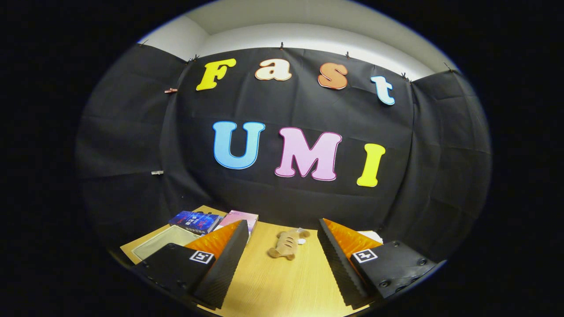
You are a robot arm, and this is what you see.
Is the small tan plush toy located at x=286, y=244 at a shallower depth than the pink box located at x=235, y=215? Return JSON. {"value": true}
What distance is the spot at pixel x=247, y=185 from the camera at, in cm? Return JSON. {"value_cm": 86}
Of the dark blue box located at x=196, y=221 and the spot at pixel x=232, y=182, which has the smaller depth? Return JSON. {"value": "dark blue box located at x=196, y=221"}
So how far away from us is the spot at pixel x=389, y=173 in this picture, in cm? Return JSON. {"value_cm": 77}
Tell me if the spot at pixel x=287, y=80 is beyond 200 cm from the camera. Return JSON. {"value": false}
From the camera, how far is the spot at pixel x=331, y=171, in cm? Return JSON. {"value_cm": 80}
